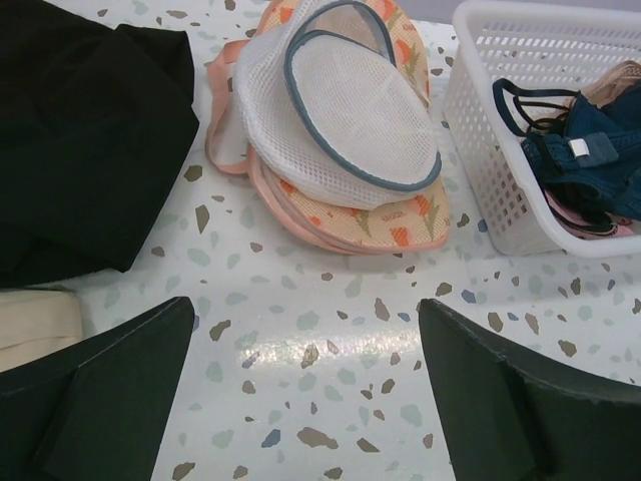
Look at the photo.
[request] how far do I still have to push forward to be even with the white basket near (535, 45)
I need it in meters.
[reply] 0.357 meters.
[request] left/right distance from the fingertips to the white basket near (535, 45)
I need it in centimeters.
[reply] 23.7 centimeters to the right.
